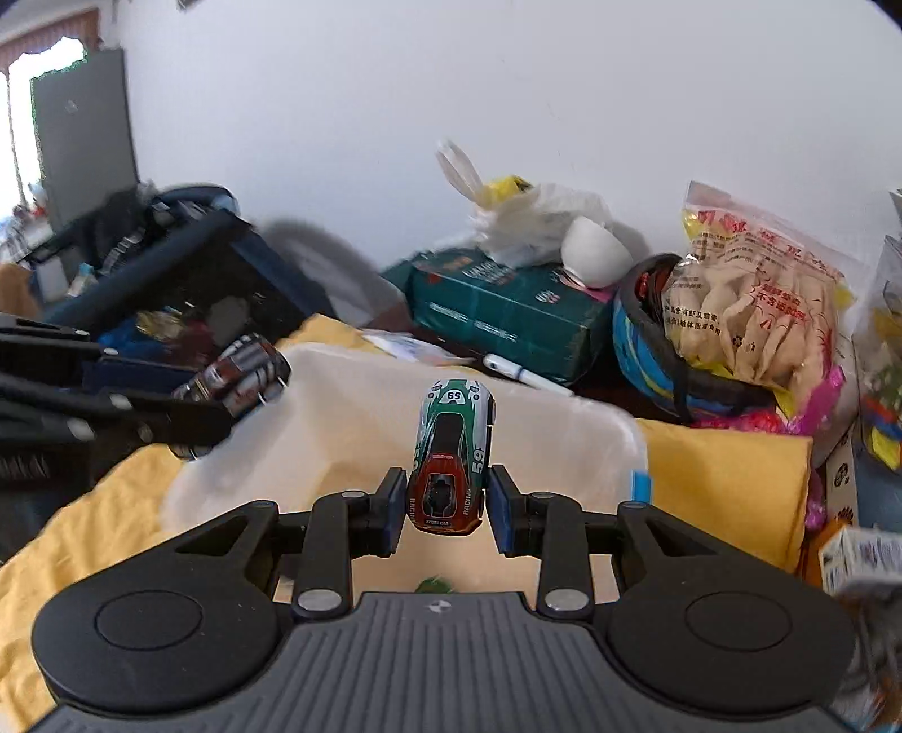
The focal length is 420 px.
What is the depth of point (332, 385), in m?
0.33
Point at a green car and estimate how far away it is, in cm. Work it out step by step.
Position in the image: (451, 451)
Opposite edges: (441, 535), (458, 379)
Size in pixels = √((458 - 441)² + (535 - 379)²) = 157 px
Physical size ≈ 5.3 cm
Depth = focal length · physical size / size in pixels = 420 · 5.3 / 157 = 14.2 cm
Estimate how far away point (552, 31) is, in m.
0.42
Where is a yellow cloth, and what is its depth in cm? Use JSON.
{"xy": [728, 474], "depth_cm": 30.5}
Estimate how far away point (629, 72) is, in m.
0.40
